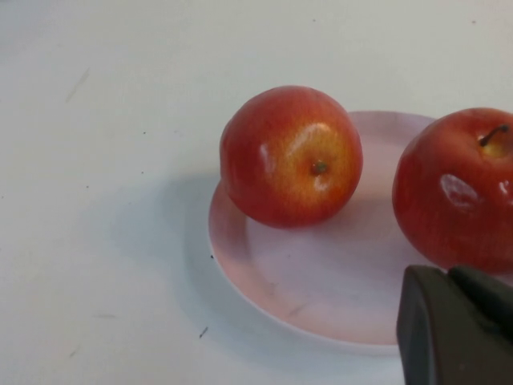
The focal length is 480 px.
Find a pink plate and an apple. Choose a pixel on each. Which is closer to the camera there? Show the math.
Pink plate: at (326, 280), depth: about 26.6 cm
Apple: at (291, 146), depth: about 22.3 cm
Depths: 22.3 < 26.6
Closer to the camera: apple
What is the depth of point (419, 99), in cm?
37.9
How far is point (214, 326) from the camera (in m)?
0.256
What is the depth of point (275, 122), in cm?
22.4
